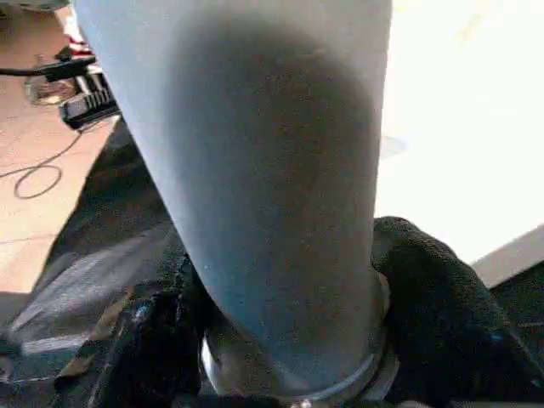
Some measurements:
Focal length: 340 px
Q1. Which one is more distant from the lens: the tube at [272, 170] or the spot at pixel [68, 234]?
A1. spot at pixel [68, 234]

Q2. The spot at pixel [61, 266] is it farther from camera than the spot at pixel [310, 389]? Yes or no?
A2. yes

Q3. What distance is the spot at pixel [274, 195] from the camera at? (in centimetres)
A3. 5.3

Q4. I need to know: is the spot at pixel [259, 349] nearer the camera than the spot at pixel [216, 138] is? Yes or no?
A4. no

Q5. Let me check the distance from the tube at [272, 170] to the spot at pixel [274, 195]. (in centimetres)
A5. 0.5

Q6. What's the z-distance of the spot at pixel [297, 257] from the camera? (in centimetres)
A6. 6.1

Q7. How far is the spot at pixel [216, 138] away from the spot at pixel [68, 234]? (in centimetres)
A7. 18.1

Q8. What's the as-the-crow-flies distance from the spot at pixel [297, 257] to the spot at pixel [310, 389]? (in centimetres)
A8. 4.6

